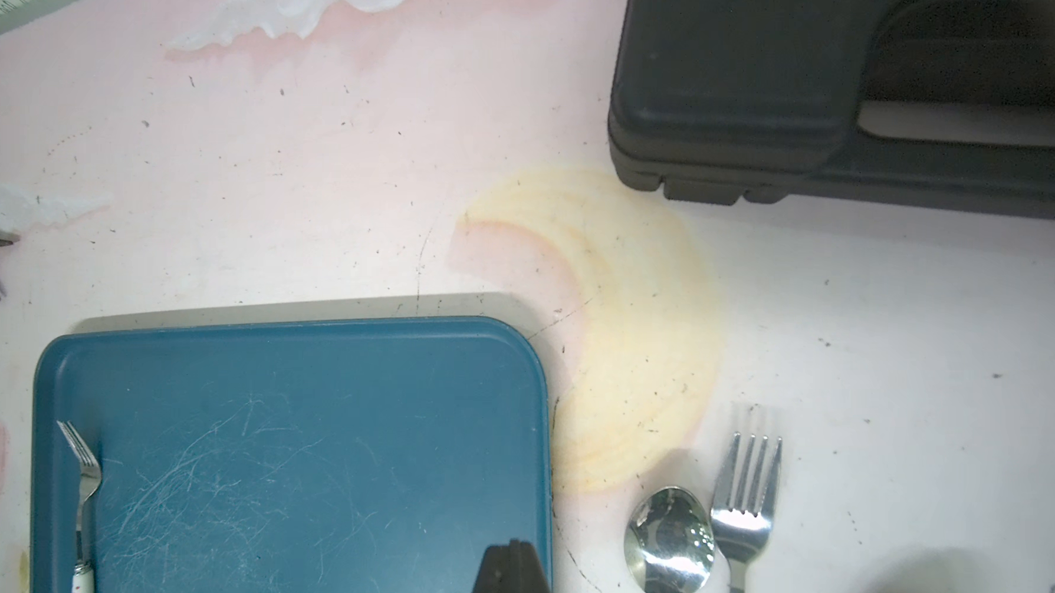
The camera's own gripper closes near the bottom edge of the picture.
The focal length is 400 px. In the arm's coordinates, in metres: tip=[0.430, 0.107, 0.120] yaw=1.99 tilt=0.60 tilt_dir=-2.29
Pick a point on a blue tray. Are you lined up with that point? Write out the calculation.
Blue tray: pixel (324, 460)
Spot straight below the gripper: (564, 468)
Error right in the picture ≈ -0.138 m
Error up in the picture ≈ -0.005 m, after correcting for the viewing angle (in raw pixels, the point is above the landing spot)
Picture right, in the arm's axes = (cos(yaw), sin(yaw)) = (cos(1.99), sin(1.99)) = (-0.407, 0.913)
Picture up, in the arm's axes = (-sin(yaw), cos(yaw)) = (-0.913, -0.407)
Move = error right × picture right + error up × picture up = -0.138 × (-0.407, 0.913) + (-0.005) × (-0.913, -0.407) = (0.061, -0.124) m
Target = tip + move = (0.430, 0.107) + (0.061, -0.124) = (0.491, -0.017) m
Distance to move = √(0.061² + (-0.124)²) = 0.138 m
Lined up (within 0.02 m)? 0.138 ≥ 0.02, so no
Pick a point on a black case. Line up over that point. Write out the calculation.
Black case: pixel (744, 77)
Spot straight below the gripper: (564, 468)
Error right in the picture ≈ 0.063 m
Error up in the picture ≈ 0.127 m
Picture right, in the arm's axes = (cos(yaw), sin(yaw)) = (cos(1.99), sin(1.99)) = (-0.407, 0.913)
Picture up, in the arm's axes = (-sin(yaw), cos(yaw)) = (-0.913, -0.407)
Move = error right × picture right + error up × picture up = 0.063 × (-0.407, 0.913) + 0.127 × (-0.913, -0.407) = (-0.142, 0.006) m
Target = tip + move = (0.430, 0.107) + (-0.142, 0.006) = (0.288, 0.113) m
Distance to move = √((-0.142)² + 0.006²) = 0.142 m
Lined up to begin with (within 0.02 m)? 0.142 ≥ 0.02, so no
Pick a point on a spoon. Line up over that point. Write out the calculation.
Spoon: pixel (670, 542)
Spot straight below the gripper: (564, 468)
Error right in the picture ≈ 0.045 m
Error up in the picture ≈ -0.019 m
Picture right, in the arm's axes = (cos(yaw), sin(yaw)) = (cos(1.99), sin(1.99)) = (-0.407, 0.913)
Picture up, in the arm's axes = (-sin(yaw), cos(yaw)) = (-0.913, -0.407)
Move = error right × picture right + error up × picture up = 0.045 × (-0.407, 0.913) + (-0.019) × (-0.913, -0.407) = (-0.001, 0.049) m
Target = tip + move = (0.430, 0.107) + (-0.001, 0.049) = (0.429, 0.156) m
Distance to move = √((-0.001)² + 0.049²) = 0.049 m
Lined up to begin with (within 0.02 m)? 0.049 ≥ 0.02, so no
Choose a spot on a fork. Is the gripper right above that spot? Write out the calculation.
Fork: pixel (740, 507)
Spot straight below the gripper: (564, 468)
Error right in the picture ≈ 0.076 m
Error up in the picture ≈ -0.010 m
Picture right, in the arm's axes = (cos(yaw), sin(yaw)) = (cos(1.99), sin(1.99)) = (-0.407, 0.913)
Picture up, in the arm's axes = (-sin(yaw), cos(yaw)) = (-0.913, -0.407)
Move = error right × picture right + error up × picture up = 0.076 × (-0.407, 0.913) + (-0.010) × (-0.913, -0.407) = (-0.022, 0.073) m
Target = tip + move = (0.430, 0.107) + (-0.022, 0.073) = (0.408, 0.180) m
Distance to move = √((-0.022)² + 0.073²) = 0.076 m
Lined up (within 0.02 m)? 0.076 ≥ 0.02, so no
